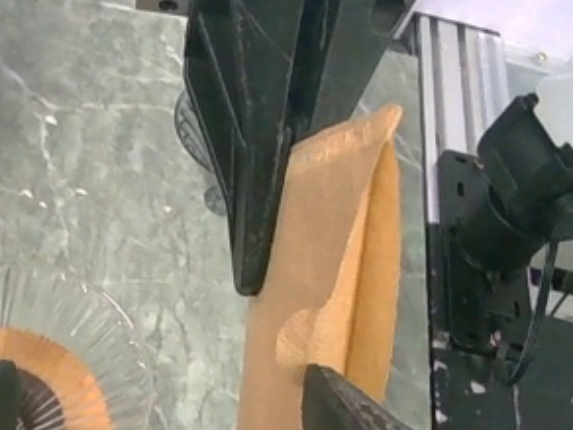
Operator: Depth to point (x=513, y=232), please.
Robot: 589 mm
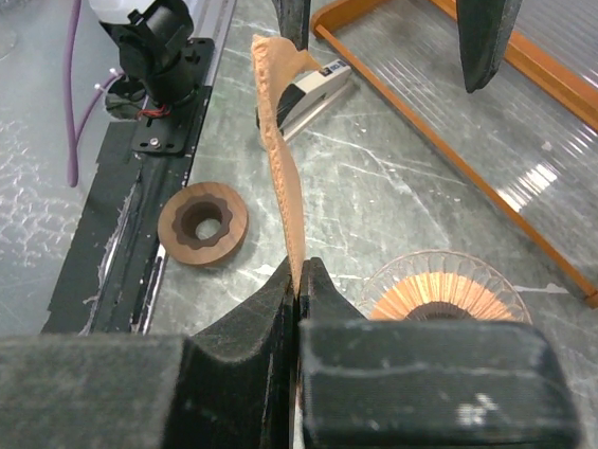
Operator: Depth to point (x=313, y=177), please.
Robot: 502 mm
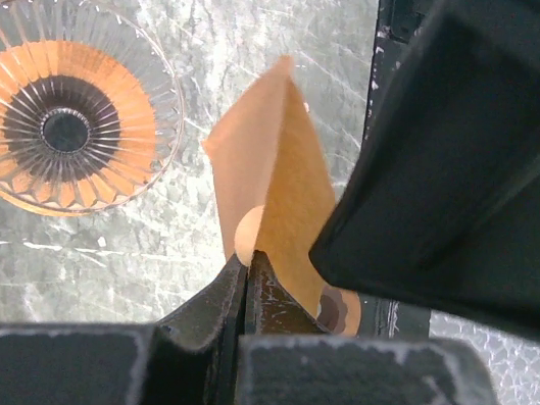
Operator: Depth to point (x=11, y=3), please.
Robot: 164 mm
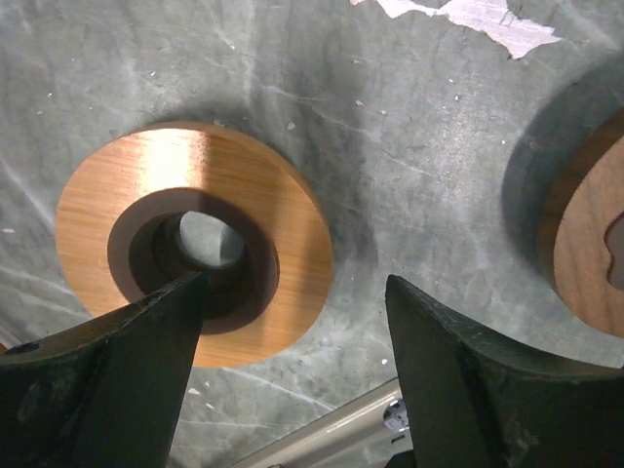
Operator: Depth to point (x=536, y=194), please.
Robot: 148 mm
